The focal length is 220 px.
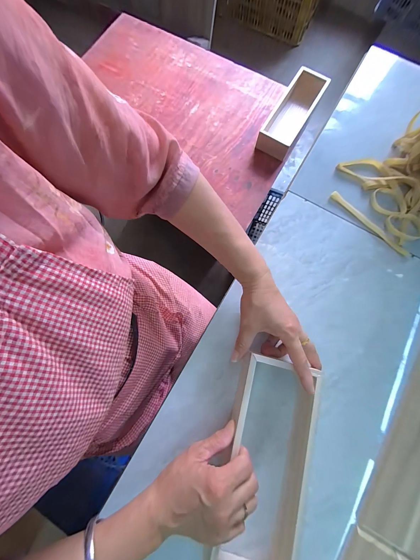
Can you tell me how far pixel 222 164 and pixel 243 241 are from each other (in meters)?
0.52

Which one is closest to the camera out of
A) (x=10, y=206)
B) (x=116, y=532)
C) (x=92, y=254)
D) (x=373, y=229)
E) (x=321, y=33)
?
(x=10, y=206)

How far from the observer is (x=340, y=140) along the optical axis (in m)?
0.44

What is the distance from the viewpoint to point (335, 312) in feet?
1.23

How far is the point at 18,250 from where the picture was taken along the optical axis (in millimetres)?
132

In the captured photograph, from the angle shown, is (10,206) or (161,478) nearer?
(10,206)

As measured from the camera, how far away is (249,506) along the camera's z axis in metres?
0.26

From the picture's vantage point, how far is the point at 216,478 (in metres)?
0.25

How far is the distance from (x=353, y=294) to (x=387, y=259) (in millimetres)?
92

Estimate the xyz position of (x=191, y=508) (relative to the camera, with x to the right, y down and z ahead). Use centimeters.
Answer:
(-2.0, 24.9, 24.0)

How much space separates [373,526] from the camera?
12.21 inches

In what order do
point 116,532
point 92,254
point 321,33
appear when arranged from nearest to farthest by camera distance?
point 92,254
point 116,532
point 321,33

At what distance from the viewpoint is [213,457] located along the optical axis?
282mm

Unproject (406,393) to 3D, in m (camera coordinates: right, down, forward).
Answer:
(0.304, 0.176, 0.341)

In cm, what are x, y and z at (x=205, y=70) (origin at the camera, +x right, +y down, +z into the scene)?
(-1.4, -74.3, 78.4)

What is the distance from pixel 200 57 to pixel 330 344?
3.384 ft

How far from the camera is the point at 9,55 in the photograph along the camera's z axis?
0.414ft

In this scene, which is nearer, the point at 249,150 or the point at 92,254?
the point at 92,254

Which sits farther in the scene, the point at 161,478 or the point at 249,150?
the point at 249,150

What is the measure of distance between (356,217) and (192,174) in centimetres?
31.8

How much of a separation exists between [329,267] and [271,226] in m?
0.12

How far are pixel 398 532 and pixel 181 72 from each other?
123.7cm

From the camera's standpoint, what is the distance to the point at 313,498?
1.058 feet
